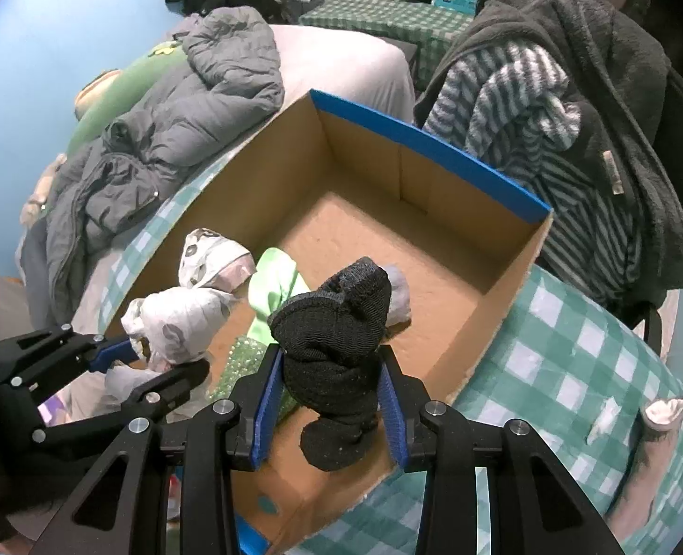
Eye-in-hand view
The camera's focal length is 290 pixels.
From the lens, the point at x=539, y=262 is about 418 mm away.
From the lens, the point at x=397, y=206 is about 290 mm away.
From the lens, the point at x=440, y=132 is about 333 mm away.
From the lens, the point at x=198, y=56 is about 699 mm away.
